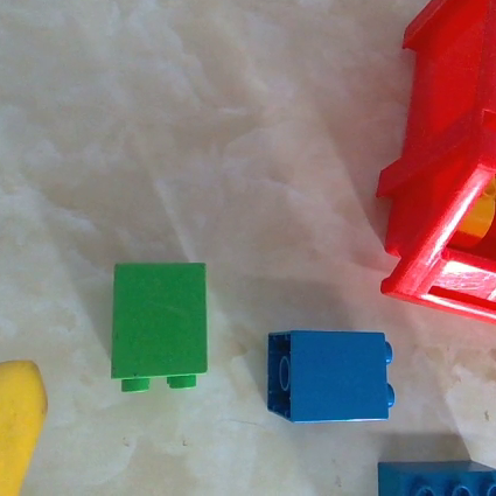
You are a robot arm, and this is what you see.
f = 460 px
Q1. To wedge a folded napkin into the gap between the blue lego at pixel column 327, row 374 and the green lego at pixel column 158, row 297, which side of the green lego at pixel column 158, row 297 should it go against, from the camera's view: left or right?
A1. right

Q2. Using column numbers that increase to the right, is the column of the green lego at pixel column 158, row 297 the smaller number compared with the blue lego at pixel column 327, row 374?
A2. yes

Q3. Taking image rows numbered from the top, is the row of the blue lego at pixel column 327, row 374 minus the row of the green lego at pixel column 158, row 297 positive or negative?
A3. positive

